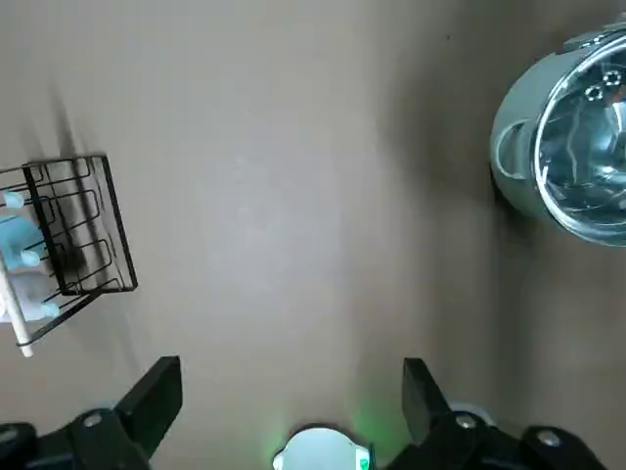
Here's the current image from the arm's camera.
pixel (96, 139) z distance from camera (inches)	23.0
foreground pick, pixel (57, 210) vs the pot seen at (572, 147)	pot seen at (572, 147)
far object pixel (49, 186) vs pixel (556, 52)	pixel (49, 186)
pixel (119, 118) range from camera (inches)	22.6
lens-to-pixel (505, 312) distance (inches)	25.0
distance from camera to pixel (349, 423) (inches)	28.0
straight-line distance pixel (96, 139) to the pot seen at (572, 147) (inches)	27.5
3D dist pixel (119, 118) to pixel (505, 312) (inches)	27.3
